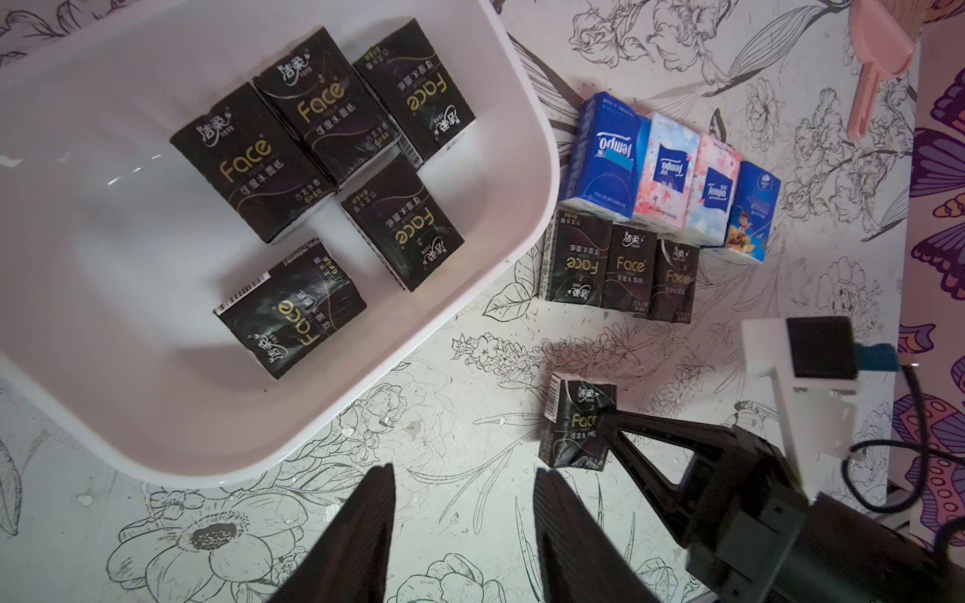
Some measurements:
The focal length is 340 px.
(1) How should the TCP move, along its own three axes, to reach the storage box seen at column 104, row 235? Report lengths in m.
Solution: The fingertips will meet the storage box seen at column 104, row 235 after a gripper-frame move of 0.186 m left, 0.035 m up and 0.106 m forward.
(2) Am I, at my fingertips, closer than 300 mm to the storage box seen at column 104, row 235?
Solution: yes
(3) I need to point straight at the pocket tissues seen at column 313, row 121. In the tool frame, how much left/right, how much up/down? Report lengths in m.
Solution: Move the gripper 0.081 m left and 0.084 m up.
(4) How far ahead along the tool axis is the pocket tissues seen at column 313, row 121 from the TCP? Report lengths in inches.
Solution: Approximately 5.4 in.
